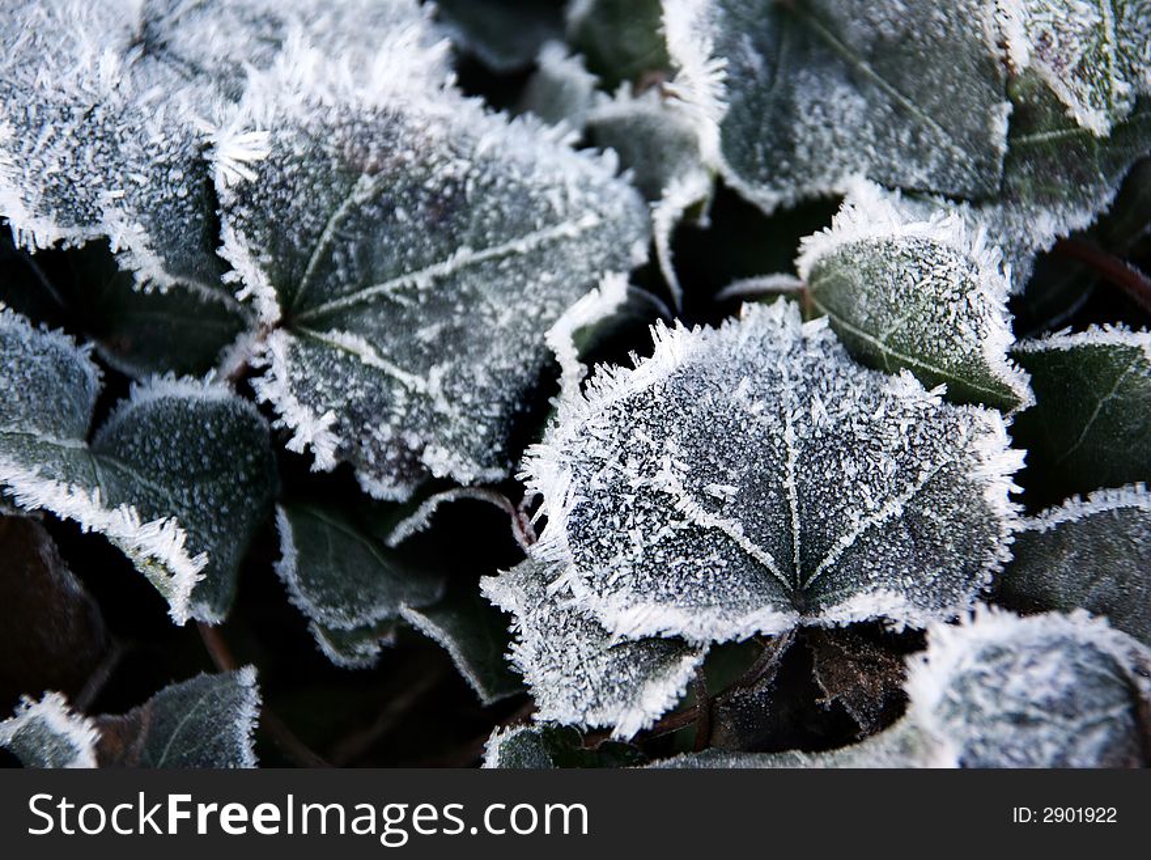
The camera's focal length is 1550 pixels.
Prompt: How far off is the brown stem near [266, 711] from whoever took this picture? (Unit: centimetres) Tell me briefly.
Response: Close to 17.1 cm.

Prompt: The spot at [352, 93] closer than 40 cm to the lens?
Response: Yes.

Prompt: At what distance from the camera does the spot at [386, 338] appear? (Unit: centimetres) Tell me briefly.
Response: 16.2 cm.

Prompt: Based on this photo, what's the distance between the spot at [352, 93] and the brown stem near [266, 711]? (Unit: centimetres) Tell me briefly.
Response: About 6.7 cm, straight-line.

